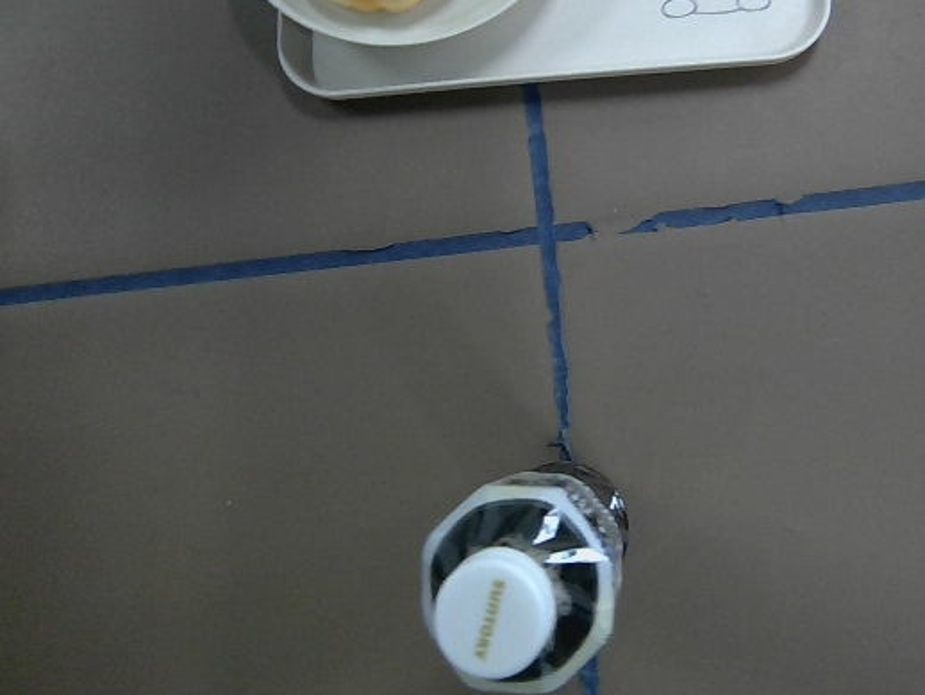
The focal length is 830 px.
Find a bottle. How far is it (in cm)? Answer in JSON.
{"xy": [522, 569], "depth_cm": 21.8}
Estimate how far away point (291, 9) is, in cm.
44.7
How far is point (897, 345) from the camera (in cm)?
42.5
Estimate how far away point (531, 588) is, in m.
0.216
